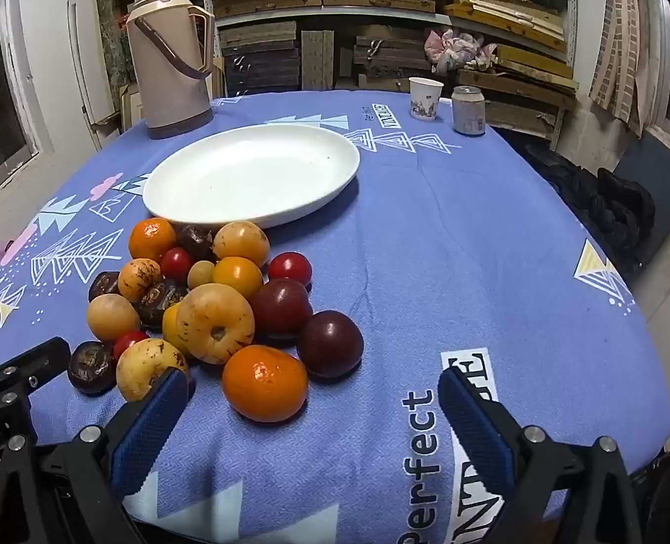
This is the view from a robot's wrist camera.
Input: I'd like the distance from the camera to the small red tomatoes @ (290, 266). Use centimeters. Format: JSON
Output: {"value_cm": 21.9}
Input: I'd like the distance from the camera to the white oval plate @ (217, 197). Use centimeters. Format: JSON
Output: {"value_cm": 32.5}
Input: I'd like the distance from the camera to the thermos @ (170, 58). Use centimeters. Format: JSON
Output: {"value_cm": 42.1}
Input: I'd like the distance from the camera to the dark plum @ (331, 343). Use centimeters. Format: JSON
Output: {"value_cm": 16.5}
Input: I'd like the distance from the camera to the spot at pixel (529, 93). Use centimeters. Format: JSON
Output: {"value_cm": 111.2}
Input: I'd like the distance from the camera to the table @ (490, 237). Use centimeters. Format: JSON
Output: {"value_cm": 28.4}
